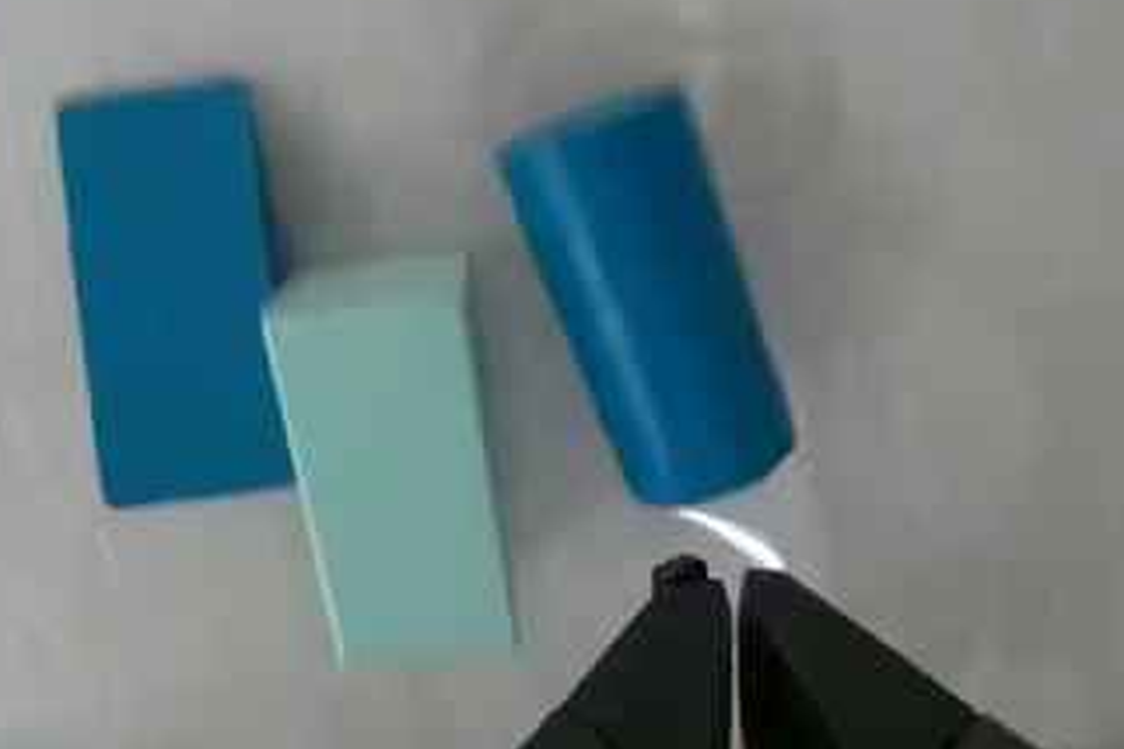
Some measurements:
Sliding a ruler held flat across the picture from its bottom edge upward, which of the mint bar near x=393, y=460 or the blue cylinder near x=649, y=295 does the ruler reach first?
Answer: The mint bar.
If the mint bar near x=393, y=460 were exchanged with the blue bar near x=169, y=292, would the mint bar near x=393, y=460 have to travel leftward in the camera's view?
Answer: Yes.
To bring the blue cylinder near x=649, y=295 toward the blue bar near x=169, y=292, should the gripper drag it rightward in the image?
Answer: No.
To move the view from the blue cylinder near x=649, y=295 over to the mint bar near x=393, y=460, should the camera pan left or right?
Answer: Left.
